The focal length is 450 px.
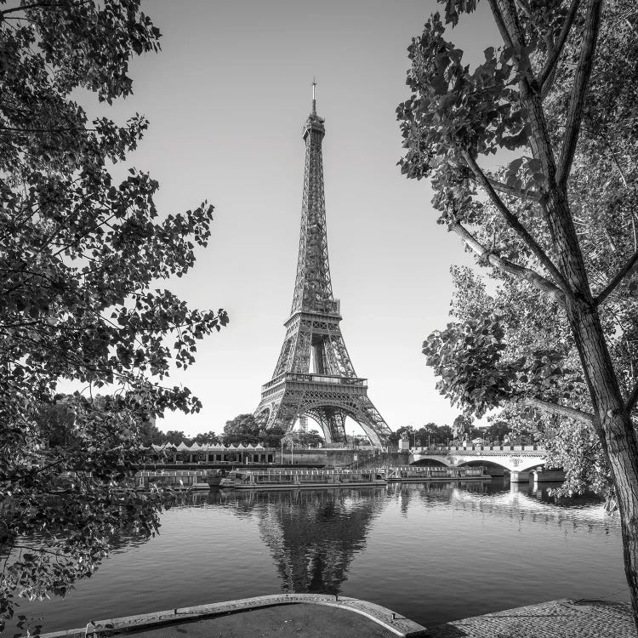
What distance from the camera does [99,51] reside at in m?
5.31

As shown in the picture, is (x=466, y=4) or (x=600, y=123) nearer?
(x=466, y=4)

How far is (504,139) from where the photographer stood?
4.21 metres

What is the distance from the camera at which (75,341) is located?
4.76 meters

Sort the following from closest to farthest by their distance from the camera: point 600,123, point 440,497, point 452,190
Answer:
point 452,190 < point 600,123 < point 440,497

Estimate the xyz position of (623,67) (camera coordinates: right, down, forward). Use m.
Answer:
(5.49, -4.52, 8.02)

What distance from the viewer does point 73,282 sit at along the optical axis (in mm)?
4566

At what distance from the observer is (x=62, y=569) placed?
192 inches

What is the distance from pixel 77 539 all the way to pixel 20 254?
3.01 meters

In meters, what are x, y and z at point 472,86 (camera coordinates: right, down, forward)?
(1.38, -2.10, 4.02)

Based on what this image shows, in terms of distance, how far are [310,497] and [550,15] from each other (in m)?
49.0

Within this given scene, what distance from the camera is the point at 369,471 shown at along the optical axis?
6938 cm

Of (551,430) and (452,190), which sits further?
(551,430)

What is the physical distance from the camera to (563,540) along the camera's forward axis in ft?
90.7

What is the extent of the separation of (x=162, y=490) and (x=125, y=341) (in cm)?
190

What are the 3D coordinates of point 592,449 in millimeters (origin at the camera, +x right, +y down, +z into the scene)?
(7348, 3508, 11977)

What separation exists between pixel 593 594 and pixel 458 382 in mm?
17776

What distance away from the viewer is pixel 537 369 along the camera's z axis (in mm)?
5695

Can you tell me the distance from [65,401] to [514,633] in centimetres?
1135

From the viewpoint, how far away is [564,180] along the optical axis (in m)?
3.89

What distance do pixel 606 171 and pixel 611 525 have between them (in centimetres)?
3227

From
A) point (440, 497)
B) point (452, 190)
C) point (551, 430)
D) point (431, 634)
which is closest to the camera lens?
point (452, 190)
